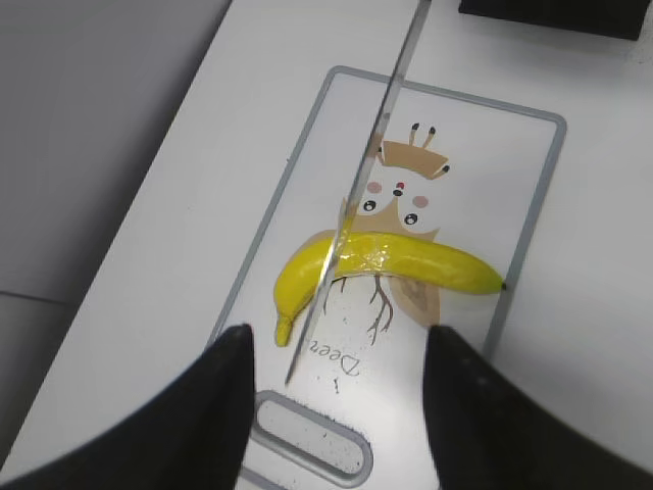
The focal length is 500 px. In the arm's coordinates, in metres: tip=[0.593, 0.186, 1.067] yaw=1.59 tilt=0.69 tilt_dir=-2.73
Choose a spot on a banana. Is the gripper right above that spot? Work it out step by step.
Banana: at (389, 254)
Where the gripper would land: (445, 372)
Offset right in the image ≈ -0.033 m
Offset up in the image ≈ 0.086 m
Image right, in the arm's axes = (cos(yaw), sin(yaw)) = (cos(1.59), sin(1.59)) = (-0.019, 1.000)
Image up, in the arm's axes = (-sin(yaw), cos(yaw)) = (-1.000, -0.019)
Move = offset right × image right + offset up × image up = -0.033 × (-0.019, 1.000) + 0.086 × (-1.000, -0.019) = (-0.085, -0.035) m
New position = tip + move = (0.593, 0.186) + (-0.085, -0.035) = (0.508, 0.151) m
Distance to move = √((-0.085)² + (-0.035)²) = 0.092 m
Lined up (within 0.02 m)? 0.092 ≥ 0.02, so no
